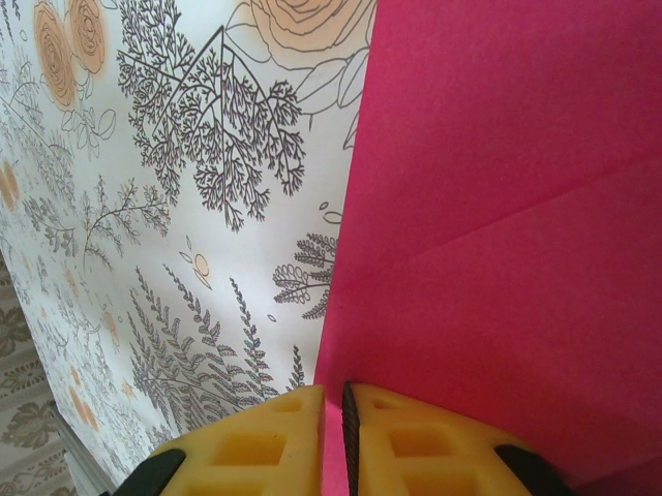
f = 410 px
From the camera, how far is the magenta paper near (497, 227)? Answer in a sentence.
The camera sees the magenta paper near (497, 227) at a depth of 60 mm.
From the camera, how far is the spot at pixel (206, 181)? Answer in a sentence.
The camera sees the spot at pixel (206, 181) at a depth of 111 mm.
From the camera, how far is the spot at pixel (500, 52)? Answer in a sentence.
The camera sees the spot at pixel (500, 52) at a depth of 53 mm.
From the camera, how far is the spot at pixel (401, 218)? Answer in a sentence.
The camera sees the spot at pixel (401, 218) at a depth of 70 mm.
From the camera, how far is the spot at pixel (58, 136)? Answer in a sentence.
The camera sees the spot at pixel (58, 136) at a depth of 189 mm.
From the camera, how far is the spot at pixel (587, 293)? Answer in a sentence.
The camera sees the spot at pixel (587, 293) at a depth of 54 mm.
